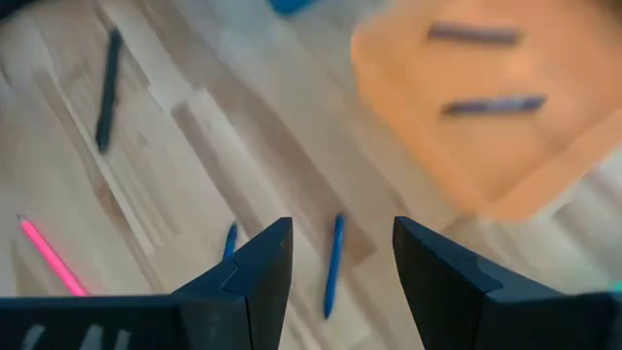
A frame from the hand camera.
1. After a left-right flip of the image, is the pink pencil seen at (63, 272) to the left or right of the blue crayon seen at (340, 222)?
Right
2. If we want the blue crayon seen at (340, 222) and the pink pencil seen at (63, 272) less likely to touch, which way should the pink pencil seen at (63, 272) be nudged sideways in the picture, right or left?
Left
